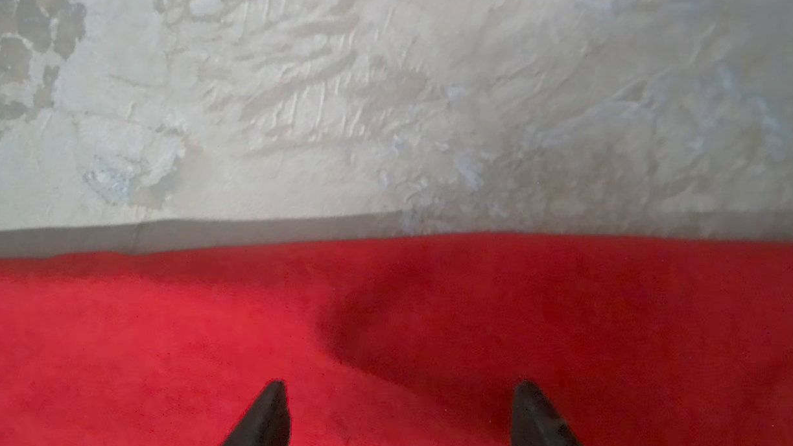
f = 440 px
the red cloth at pixel [13, 402] camera range	155 millimeters
the red cloth at pixel [13, 402] sideways correction	137 millimeters to the left
